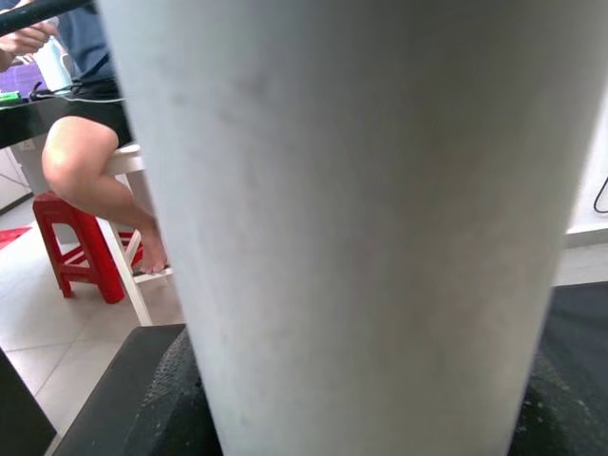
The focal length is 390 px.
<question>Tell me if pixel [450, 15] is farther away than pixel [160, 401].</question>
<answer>no</answer>
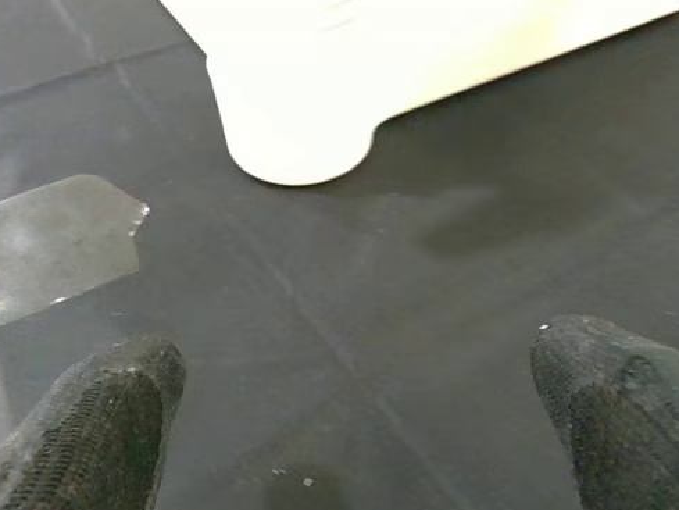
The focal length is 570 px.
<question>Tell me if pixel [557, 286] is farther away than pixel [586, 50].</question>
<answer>no</answer>
